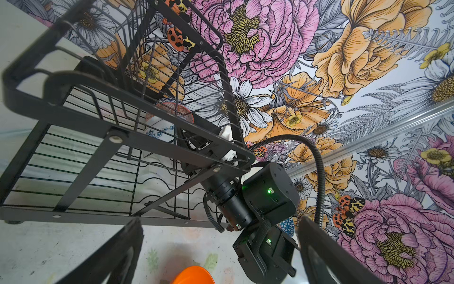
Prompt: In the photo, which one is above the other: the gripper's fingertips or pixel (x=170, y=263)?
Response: the gripper's fingertips

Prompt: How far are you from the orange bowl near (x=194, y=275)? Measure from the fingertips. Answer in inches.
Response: 10.8

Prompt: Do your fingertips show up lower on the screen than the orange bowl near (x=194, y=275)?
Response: no

